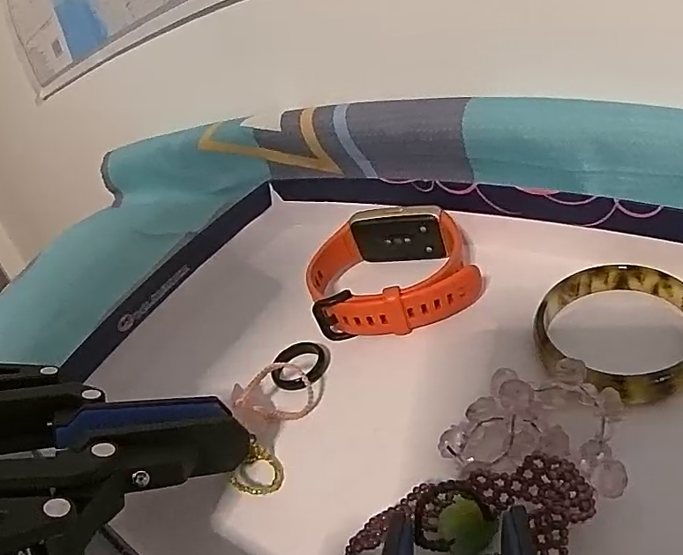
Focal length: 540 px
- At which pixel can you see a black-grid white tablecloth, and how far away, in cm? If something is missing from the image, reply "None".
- None
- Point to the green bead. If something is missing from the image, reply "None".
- (465, 522)
